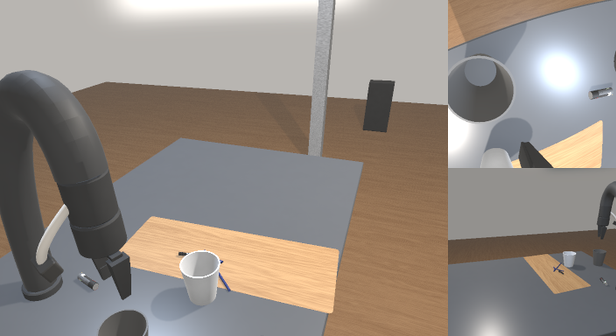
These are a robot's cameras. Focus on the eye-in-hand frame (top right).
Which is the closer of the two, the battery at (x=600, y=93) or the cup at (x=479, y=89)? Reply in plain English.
The cup is in front.

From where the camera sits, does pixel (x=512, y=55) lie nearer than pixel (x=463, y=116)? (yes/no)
No

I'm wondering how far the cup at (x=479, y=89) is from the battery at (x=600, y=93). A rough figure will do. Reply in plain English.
It comes to 264 millimeters.

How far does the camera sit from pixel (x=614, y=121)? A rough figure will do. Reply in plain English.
Looks like 432 millimeters.

